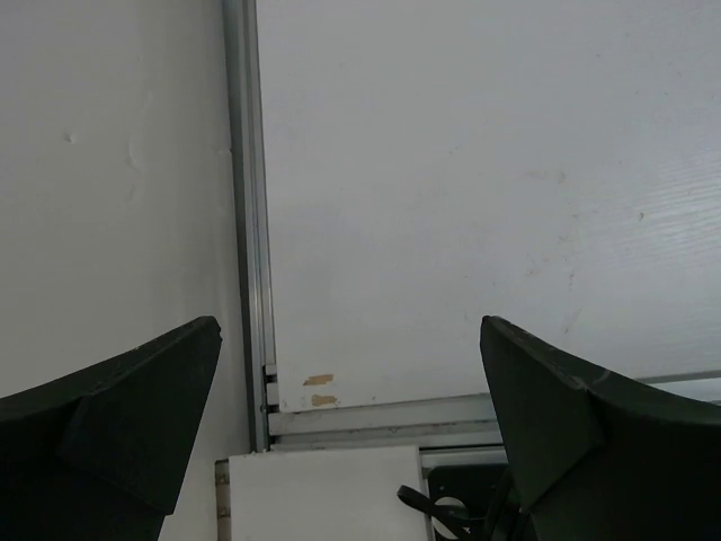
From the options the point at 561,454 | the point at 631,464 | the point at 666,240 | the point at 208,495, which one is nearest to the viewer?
the point at 631,464

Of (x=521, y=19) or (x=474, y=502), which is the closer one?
(x=474, y=502)

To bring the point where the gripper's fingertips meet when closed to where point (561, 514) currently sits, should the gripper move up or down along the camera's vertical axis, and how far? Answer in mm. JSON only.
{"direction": "down", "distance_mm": 33}

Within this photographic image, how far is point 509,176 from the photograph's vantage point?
14.31 inches

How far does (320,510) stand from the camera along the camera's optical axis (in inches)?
14.93

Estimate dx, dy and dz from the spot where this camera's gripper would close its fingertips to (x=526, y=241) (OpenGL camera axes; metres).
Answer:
(0.135, 0.044, -0.200)

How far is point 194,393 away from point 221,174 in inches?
18.24

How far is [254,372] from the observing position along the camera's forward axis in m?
0.472

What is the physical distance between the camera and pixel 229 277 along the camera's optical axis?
51.9 cm

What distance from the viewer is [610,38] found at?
1.136 ft

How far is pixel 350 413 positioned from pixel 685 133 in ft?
1.112

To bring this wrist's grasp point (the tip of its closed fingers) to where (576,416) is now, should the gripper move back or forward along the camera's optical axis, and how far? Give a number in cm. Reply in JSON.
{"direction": "back", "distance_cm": 6.7}

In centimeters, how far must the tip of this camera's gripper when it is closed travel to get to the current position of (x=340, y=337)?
25.8

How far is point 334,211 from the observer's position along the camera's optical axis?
0.429m

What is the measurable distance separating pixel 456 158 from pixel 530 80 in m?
0.087

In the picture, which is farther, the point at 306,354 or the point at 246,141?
the point at 246,141

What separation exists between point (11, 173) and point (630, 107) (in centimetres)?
46.0

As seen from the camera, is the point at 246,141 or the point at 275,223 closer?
the point at 275,223

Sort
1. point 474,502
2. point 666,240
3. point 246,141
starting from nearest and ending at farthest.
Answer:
point 666,240, point 474,502, point 246,141

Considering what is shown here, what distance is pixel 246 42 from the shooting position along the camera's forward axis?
0.525m

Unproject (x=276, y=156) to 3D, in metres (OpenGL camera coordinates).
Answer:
(-0.093, 0.129, -0.470)

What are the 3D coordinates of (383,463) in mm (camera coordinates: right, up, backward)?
(16, -154, -362)

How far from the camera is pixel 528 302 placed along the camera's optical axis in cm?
34.2

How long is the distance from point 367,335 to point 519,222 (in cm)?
16.0

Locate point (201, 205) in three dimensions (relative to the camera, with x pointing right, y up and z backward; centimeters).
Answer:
(-18.4, 8.1, -49.8)

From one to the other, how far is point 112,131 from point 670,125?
1.529 ft

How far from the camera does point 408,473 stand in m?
0.353
